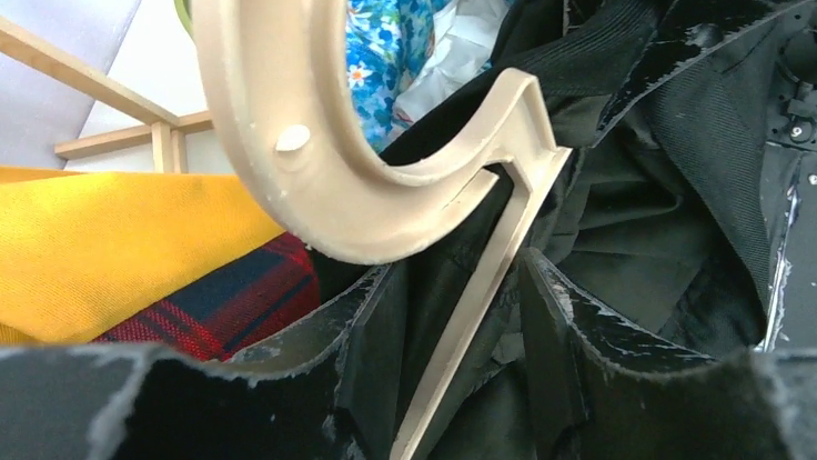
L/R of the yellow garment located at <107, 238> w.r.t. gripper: left
